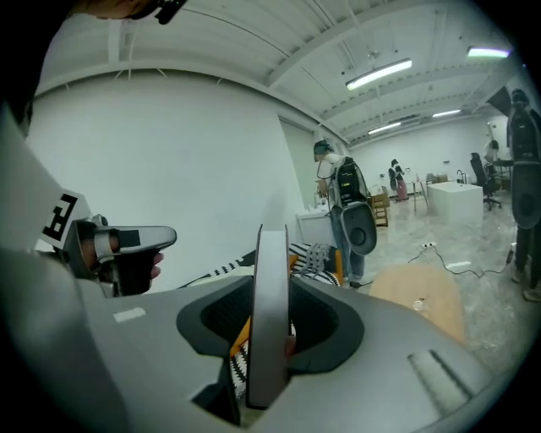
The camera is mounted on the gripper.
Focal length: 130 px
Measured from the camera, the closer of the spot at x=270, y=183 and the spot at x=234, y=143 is the spot at x=234, y=143.
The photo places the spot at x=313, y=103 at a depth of 210 centimeters.
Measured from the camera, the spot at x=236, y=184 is 116 centimeters away.
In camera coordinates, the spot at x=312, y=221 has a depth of 153 centimeters.
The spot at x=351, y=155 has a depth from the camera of 424 centimeters.
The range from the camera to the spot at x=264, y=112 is 154 centimeters.
